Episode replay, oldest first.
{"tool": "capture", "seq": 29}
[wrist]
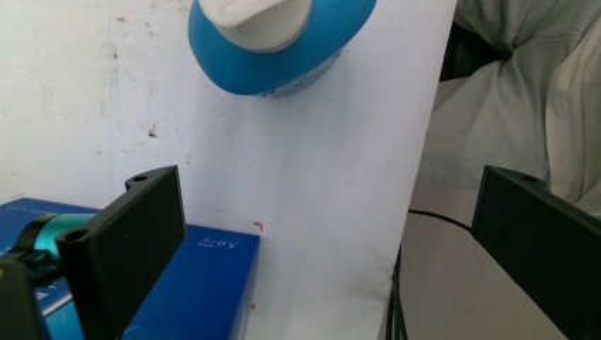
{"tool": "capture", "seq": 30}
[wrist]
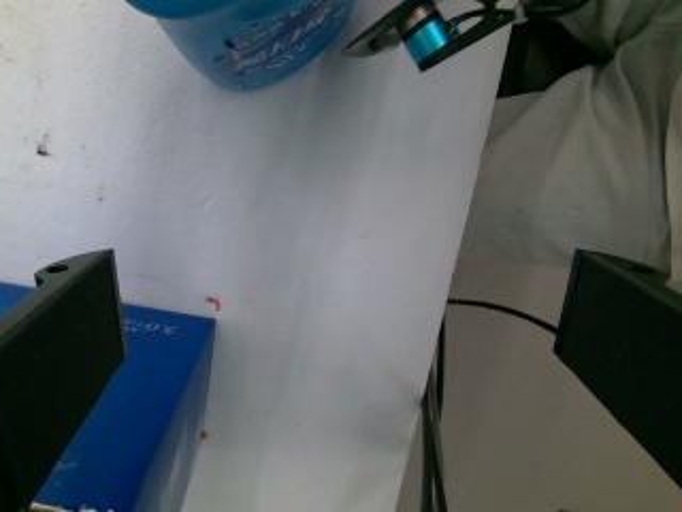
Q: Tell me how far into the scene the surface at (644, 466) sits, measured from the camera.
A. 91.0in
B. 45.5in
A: B
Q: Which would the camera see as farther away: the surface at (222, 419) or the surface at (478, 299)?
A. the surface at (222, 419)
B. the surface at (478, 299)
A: B
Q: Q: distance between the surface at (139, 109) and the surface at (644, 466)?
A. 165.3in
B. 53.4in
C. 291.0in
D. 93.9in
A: B
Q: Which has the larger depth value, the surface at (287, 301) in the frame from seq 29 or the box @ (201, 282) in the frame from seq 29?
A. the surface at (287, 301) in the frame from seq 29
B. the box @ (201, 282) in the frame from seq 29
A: A
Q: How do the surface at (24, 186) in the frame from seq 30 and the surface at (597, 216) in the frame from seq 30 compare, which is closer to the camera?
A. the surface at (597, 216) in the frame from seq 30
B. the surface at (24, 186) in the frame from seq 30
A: B
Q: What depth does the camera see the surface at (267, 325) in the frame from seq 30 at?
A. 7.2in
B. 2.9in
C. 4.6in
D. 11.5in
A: D
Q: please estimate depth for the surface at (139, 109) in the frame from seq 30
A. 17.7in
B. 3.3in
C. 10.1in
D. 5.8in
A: C
